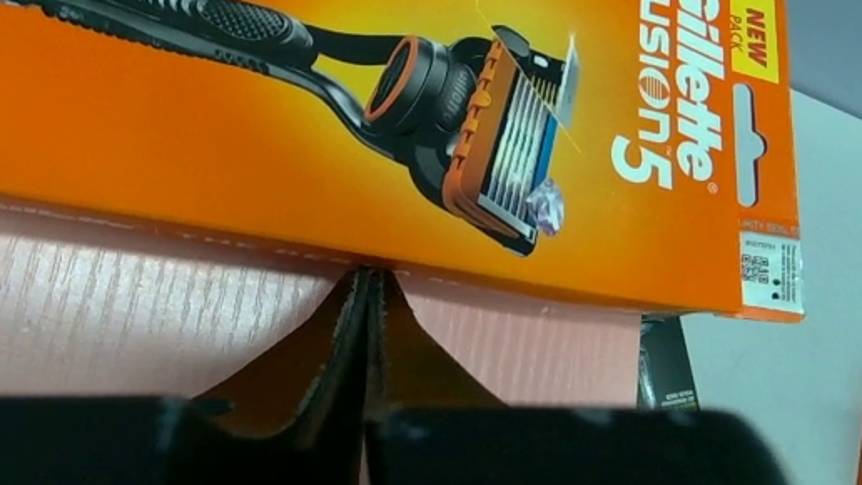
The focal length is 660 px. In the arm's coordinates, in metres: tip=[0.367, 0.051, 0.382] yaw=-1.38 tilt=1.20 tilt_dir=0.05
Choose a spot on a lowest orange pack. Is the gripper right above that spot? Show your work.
Lowest orange pack: at (249, 24)
Spot straight below the gripper: (373, 282)
Error right in the image: about -0.034 m
Error up in the image: about 0.047 m
Image right, in the arm's axes = (cos(yaw), sin(yaw)) = (cos(-1.38), sin(-1.38)) = (0.190, -0.982)
Image up, in the arm's axes = (-sin(yaw), cos(yaw)) = (0.982, 0.190)
Move = error right * image right + error up * image up = -0.034 * (0.190, -0.982) + 0.047 * (0.982, 0.190) = (0.040, 0.042) m
Goal = tip + move = (0.367, 0.051) + (0.040, 0.042) = (0.407, 0.093) m
Length of the move = sqrt(0.040^2 + 0.042^2) = 0.058 m
Lined up (within 0.02 m)? 0.058 >= 0.02, so no
